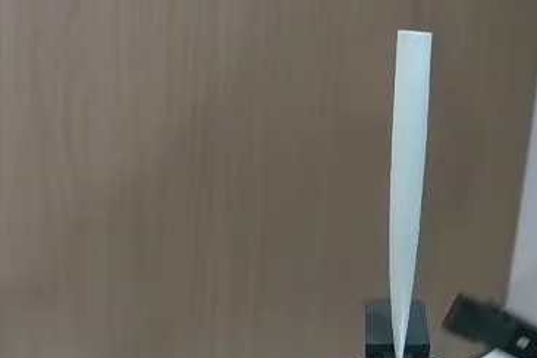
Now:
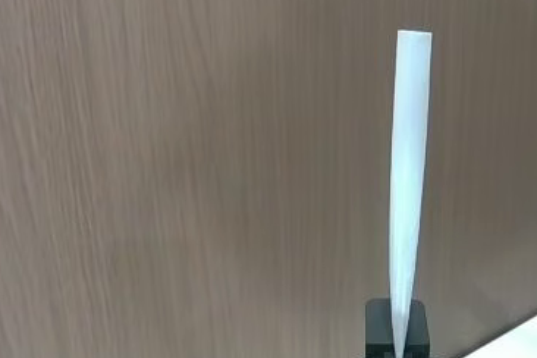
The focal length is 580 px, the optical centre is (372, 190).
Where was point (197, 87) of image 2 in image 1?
[67, 210]
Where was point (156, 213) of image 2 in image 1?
[12, 332]
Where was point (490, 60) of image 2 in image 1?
[361, 178]
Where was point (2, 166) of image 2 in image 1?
out of view
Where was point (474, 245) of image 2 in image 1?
[340, 347]
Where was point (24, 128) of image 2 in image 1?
out of view
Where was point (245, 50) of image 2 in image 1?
[120, 175]
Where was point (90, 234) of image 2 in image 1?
out of view
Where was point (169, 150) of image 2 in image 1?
[32, 271]
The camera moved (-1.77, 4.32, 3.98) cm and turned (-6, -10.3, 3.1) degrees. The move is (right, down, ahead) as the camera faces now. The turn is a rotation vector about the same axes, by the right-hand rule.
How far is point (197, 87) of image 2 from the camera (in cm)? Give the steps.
Same point in image 1: (67, 210)
Lens distortion: small
Corrected for the turn = (67, 210) rotated by (6, 10.3, -3.1) degrees = (190, 162)
Disparity in y = 162 - 87 = 75 px
Pixels from centre = 162 - 190 = -28 px
Depth = (focal length * move down - pixels from centre * move ahead) / disparity = (580 * 4.32 - (-28) * 3.98) / 75 = (2505.6 - (-111.44)) / 75 = 2617.04 / 75 = 34.9 cm
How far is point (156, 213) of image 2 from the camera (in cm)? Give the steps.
Same point in image 1: (12, 332)
Lens distortion: too large to triangulate
Estimated depth ~ 34.2 cm
